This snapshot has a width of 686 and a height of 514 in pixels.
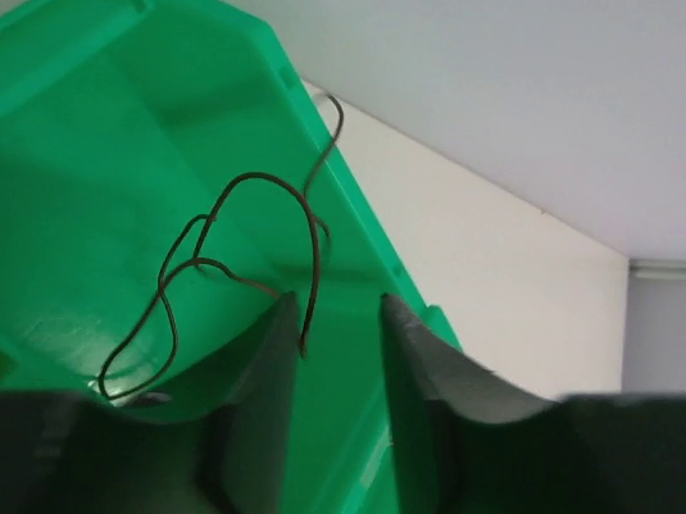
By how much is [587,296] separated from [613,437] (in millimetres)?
710

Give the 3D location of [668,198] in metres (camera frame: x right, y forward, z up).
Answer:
(0.277, 0.429, 0.050)

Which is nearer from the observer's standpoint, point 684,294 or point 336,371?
point 336,371

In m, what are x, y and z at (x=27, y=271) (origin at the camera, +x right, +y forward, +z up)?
(-0.107, 0.170, -0.005)

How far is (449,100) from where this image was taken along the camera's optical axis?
277 millimetres

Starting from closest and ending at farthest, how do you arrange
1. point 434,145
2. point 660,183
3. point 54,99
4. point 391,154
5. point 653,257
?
point 54,99, point 391,154, point 434,145, point 660,183, point 653,257

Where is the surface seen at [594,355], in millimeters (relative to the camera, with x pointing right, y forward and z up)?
(347, 702, -137)

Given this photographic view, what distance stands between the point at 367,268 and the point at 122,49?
128 mm

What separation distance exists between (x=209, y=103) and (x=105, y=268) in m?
0.074

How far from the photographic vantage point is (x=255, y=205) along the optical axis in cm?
22.2

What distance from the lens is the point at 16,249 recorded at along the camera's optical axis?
167mm

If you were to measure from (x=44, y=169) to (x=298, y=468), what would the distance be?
143mm

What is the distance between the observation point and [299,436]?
20.7 centimetres

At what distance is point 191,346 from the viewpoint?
8.69 inches

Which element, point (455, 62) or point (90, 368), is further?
point (455, 62)

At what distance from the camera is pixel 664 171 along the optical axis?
1.175ft

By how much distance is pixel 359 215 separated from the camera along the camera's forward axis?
0.203 m

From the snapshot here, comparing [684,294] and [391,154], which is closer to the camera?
[391,154]

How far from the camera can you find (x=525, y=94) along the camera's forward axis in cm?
25.8

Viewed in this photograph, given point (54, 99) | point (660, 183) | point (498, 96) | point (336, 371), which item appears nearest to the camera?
point (54, 99)

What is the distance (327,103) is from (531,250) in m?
0.317

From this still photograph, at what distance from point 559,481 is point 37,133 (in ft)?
0.613

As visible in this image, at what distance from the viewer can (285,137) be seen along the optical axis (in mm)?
189
